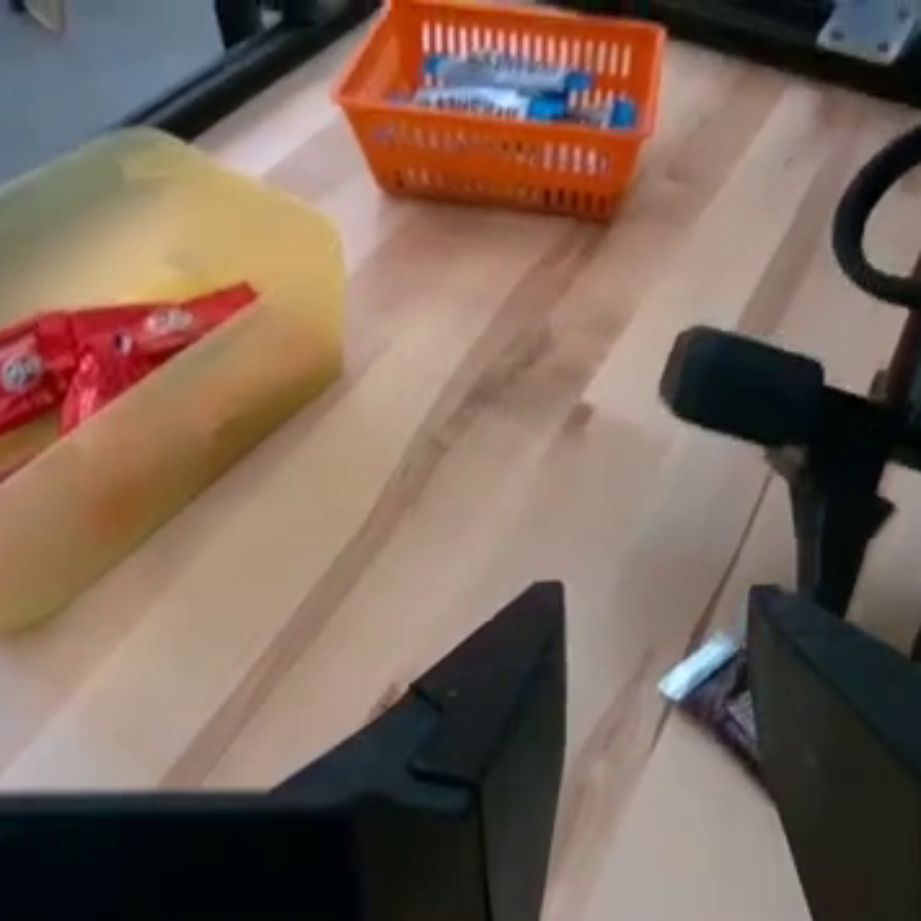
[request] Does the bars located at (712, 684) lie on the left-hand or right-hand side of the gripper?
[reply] Right, I think.
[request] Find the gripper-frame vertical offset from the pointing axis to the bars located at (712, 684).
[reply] Move 10.6 cm down.
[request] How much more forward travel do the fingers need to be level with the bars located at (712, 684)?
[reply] It's 14.3 cm.
